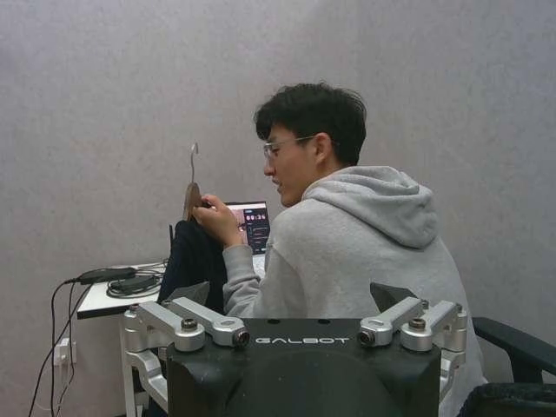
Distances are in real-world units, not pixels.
[INFO] d(the spot at x=182, y=144, the spot at x=142, y=234): 0.4 m
[INFO] depth of the spot at x=142, y=234: 1.5 m
[INFO] camera-to-spot at x=221, y=253 distance: 0.8 m
[INFO] range to the spot at x=114, y=241: 1.5 m
[INFO] the spot at x=417, y=106 to the spot at x=112, y=297 dist: 1.4 m
[INFO] distance camera to the spot at x=123, y=125: 1.4 m
[INFO] the spot at x=112, y=297 range from camera: 1.1 m
[INFO] point-to-point distance the spot at x=221, y=253–the spot at x=114, y=241: 0.9 m
